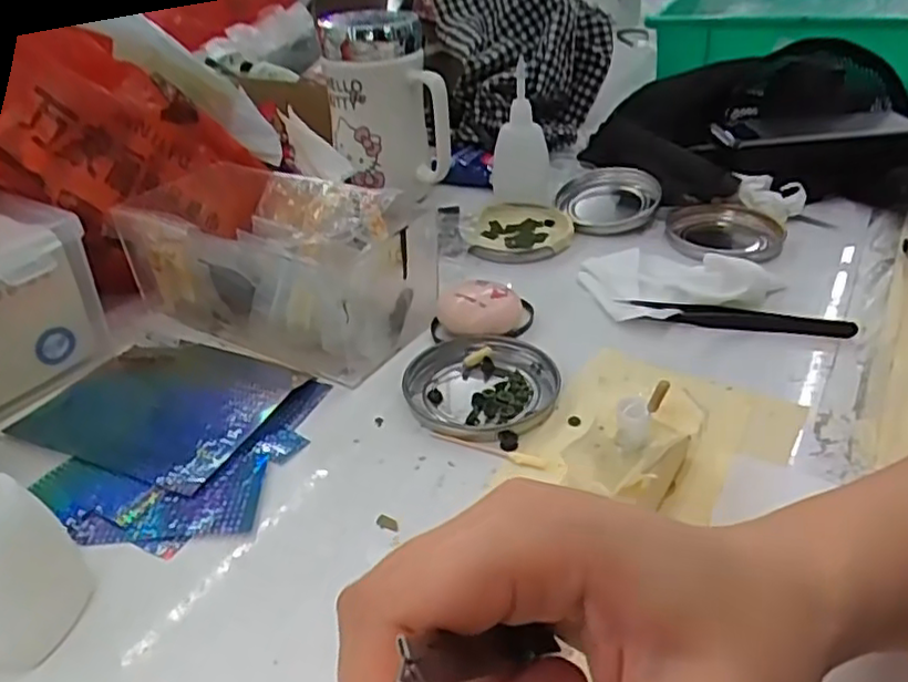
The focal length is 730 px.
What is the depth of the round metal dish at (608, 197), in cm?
55.6
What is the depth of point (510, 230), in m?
0.52
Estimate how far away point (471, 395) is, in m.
0.37
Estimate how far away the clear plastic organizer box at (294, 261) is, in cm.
43.5
